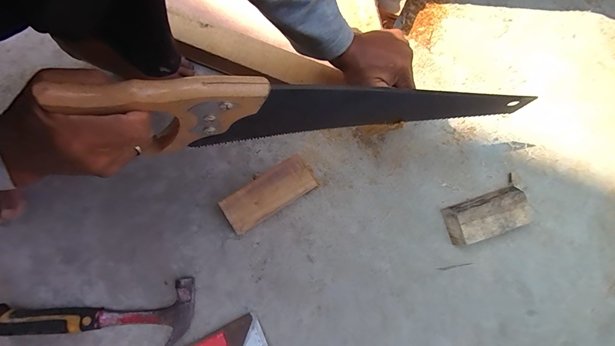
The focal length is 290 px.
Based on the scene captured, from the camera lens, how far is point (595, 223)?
465 mm

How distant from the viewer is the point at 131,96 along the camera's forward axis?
230 mm

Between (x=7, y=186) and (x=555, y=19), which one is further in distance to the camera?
(x=555, y=19)

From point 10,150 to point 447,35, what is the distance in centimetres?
64.3

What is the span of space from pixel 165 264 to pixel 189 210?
0.085 metres

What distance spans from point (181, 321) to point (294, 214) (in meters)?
0.211

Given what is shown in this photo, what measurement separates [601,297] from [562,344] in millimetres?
98

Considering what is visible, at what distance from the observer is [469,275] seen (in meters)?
0.441

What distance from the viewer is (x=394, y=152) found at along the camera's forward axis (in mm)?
487

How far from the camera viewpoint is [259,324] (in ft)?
1.344

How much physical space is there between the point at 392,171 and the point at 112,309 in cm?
45.8

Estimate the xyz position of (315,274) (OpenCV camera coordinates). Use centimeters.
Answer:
(1.2, 15.0, 43.1)

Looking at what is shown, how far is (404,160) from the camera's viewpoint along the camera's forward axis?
1.586 feet

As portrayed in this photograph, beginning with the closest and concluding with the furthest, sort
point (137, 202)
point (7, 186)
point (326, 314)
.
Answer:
point (7, 186) < point (326, 314) < point (137, 202)

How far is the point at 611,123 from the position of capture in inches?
20.20

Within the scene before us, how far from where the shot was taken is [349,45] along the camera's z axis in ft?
1.214

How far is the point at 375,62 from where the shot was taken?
362 millimetres

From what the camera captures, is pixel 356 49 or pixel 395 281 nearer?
pixel 356 49

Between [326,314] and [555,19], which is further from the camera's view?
[555,19]

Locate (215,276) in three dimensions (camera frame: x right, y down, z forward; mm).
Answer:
(-136, 152, 431)

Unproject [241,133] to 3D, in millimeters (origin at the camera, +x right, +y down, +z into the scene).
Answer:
(-78, -47, 347)

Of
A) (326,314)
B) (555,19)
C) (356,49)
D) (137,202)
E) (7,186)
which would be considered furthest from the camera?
(555,19)

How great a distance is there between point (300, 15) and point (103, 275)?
0.449 m
